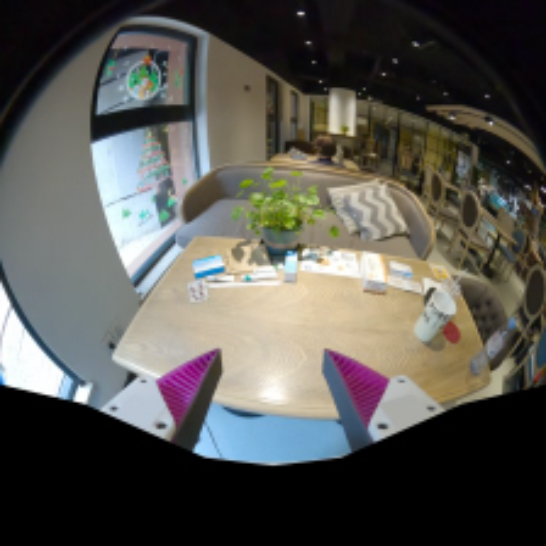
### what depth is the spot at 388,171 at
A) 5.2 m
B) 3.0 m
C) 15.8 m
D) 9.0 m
A

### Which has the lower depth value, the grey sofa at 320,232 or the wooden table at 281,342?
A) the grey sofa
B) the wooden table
B

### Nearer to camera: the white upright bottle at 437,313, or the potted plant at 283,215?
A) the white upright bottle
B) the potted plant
A

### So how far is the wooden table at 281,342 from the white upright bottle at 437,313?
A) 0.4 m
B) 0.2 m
A

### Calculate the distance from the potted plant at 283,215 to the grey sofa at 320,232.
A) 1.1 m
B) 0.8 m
B

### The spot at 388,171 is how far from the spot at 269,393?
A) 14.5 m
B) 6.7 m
B

